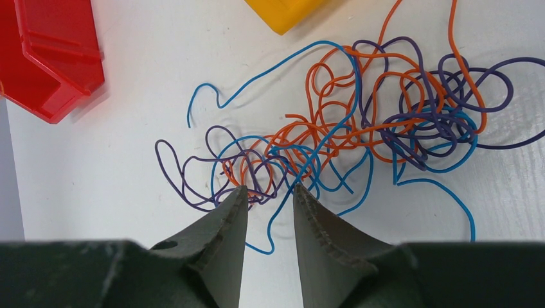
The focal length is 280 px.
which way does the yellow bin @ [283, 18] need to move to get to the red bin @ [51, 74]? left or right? Left.
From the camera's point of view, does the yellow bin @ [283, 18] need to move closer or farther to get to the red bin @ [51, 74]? Farther.
